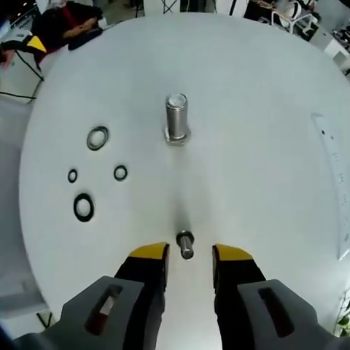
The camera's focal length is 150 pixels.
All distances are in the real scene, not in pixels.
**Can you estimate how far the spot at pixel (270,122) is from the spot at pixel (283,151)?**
4.6 centimeters

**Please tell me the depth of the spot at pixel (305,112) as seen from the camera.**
19.0 centimeters

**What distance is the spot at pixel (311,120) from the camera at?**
18.7 centimeters

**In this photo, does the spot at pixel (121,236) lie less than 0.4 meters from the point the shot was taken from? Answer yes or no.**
Yes

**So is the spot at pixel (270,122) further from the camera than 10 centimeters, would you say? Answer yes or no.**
Yes

